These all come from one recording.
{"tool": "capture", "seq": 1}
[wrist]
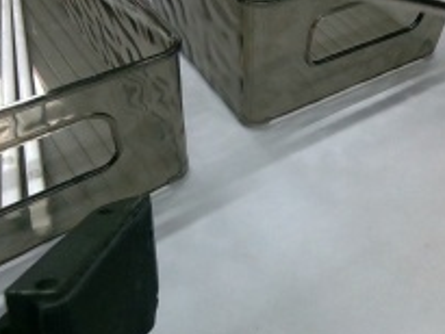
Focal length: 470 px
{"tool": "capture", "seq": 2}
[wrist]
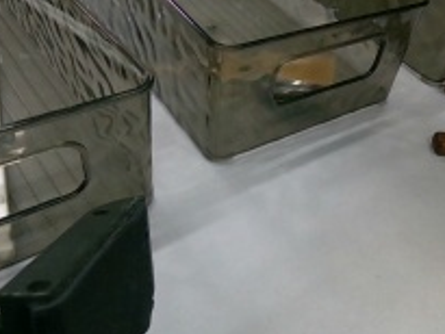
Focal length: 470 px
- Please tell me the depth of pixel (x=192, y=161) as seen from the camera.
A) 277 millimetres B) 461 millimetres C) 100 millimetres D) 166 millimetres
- A)
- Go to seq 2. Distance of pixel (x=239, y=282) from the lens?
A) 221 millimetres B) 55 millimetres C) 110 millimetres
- A)
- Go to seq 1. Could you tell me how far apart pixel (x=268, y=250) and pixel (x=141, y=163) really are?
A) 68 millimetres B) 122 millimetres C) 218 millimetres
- A)
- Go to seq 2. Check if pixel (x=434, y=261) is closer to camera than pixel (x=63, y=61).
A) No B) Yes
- B)
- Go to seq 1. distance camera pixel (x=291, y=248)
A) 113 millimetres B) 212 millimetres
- B)
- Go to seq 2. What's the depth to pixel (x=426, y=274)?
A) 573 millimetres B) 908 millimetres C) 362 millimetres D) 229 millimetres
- D)
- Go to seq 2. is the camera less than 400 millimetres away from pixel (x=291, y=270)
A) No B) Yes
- B)
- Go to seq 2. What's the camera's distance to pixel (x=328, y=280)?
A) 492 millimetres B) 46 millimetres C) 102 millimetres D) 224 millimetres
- D)
